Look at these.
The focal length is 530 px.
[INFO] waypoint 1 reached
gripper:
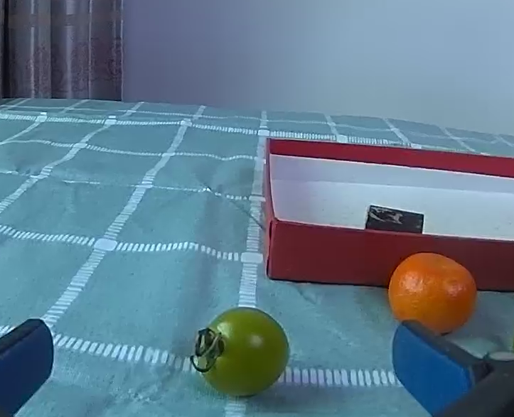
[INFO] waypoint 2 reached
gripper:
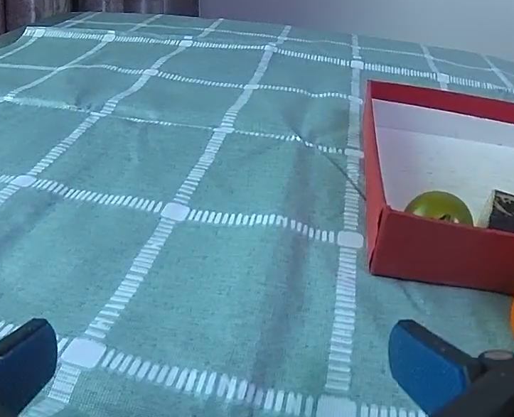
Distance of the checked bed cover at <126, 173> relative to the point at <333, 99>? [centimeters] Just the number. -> 20.0
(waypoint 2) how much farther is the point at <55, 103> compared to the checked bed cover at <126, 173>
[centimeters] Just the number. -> 8.3
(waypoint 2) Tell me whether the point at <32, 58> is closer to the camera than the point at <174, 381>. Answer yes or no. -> No
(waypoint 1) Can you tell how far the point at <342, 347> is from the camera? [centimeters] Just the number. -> 23.1
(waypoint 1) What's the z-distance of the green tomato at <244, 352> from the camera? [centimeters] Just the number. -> 18.5
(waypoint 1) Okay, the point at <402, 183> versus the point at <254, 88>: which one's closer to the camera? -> point at <402, 183>
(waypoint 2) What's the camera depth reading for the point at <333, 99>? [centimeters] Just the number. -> 42.1
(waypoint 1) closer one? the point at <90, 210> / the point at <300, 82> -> point at <90, 210>
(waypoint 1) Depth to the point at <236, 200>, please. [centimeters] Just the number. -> 39.1
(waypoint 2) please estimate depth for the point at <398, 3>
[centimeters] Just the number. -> 111.2
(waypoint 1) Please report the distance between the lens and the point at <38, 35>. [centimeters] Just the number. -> 100.7
